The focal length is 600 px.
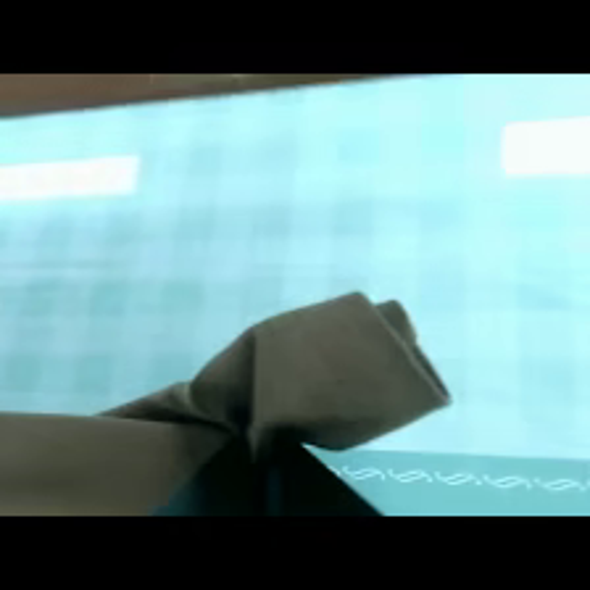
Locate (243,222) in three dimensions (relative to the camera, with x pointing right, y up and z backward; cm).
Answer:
(-1.2, 9.9, -56.7)

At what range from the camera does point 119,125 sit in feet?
2.102

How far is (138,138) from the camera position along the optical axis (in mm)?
630

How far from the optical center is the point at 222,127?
0.608 metres

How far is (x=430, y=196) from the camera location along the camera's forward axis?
1.734ft

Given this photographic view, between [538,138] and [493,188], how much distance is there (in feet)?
0.190

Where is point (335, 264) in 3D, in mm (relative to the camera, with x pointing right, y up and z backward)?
(70, 55, -530)

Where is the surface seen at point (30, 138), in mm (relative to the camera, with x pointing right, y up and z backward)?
(-249, 209, -668)

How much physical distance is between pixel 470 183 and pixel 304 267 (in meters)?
0.160

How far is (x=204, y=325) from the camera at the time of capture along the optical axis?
54.3 centimetres

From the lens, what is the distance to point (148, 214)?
59.7 cm

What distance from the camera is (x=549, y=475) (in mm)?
435

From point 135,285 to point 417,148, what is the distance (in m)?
0.289

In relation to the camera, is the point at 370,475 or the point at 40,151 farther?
the point at 40,151

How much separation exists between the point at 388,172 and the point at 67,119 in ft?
1.170

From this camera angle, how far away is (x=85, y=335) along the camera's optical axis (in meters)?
0.571

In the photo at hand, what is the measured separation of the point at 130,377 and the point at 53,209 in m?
0.213

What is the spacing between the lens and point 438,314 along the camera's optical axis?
1.620 feet

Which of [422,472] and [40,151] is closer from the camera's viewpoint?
[422,472]

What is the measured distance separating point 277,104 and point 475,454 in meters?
0.376
